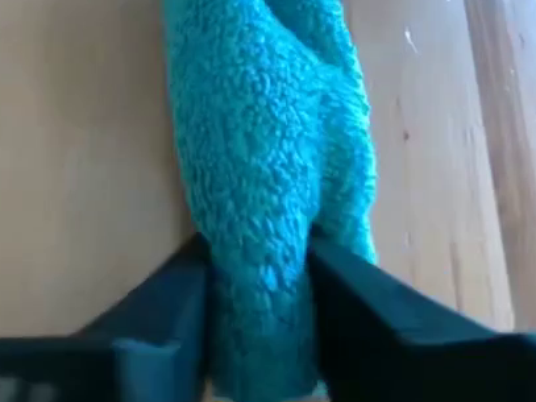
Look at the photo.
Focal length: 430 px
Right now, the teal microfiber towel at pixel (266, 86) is 42 mm from the gripper tips.
